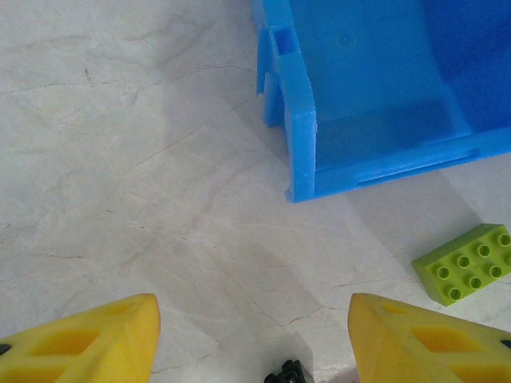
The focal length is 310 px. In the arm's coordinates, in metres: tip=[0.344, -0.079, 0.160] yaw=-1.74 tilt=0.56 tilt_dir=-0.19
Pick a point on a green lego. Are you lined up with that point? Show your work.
Green lego: at (467, 264)
Where the gripper would land: (249, 260)
Gap right in the image ~ 0.149 m
Gap up in the image ~ -0.003 m
Image right, in the arm's axes = (cos(yaw), sin(yaw)) = (cos(-1.74), sin(-1.74)) = (-0.168, -0.986)
Image up, in the arm's axes = (-sin(yaw), cos(yaw)) = (0.986, -0.168)
Move = gap right * image right + gap up * image up = 0.149 * (-0.168, -0.986) + (-0.003) * (0.986, -0.168) = (-0.028, -0.146) m
Target = tip + move = (0.344, -0.079) + (-0.028, -0.146) = (0.316, -0.225) m
Distance to move = sqrt((-0.028)**2 + (-0.146)**2) = 0.149 m
Lined up (within 0.02 m)? 0.149 >= 0.02, so no
